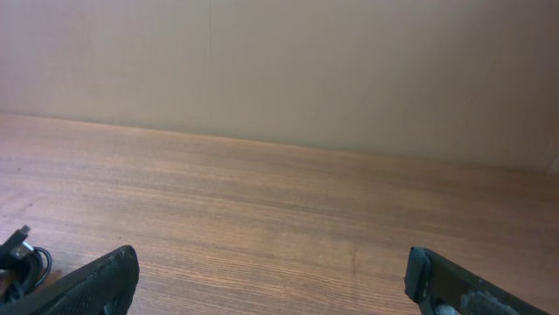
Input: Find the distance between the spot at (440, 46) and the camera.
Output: 527 mm
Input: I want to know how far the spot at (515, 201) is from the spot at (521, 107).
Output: 203 mm
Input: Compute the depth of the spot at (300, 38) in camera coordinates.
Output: 551 mm
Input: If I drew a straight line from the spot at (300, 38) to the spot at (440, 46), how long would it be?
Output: 265 mm
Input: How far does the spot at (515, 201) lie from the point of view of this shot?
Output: 486 mm
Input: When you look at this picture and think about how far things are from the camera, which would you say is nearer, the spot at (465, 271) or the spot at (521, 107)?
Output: the spot at (465, 271)
